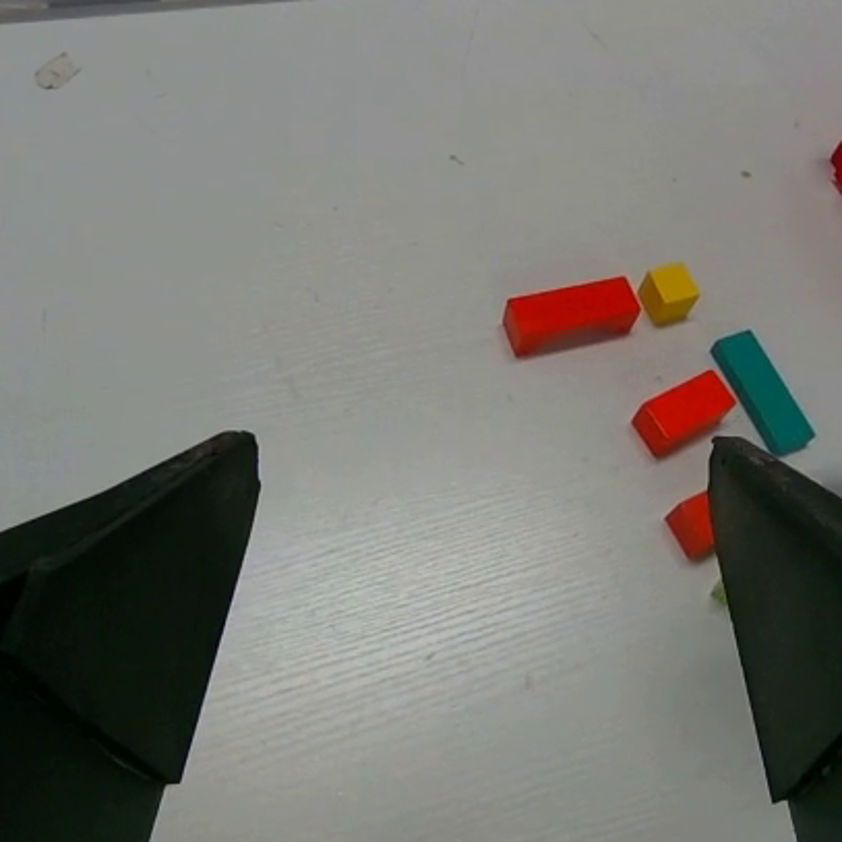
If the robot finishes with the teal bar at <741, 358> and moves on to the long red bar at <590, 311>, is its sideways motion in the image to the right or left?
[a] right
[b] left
b

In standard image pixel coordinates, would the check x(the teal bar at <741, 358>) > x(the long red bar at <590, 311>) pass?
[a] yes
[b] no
a

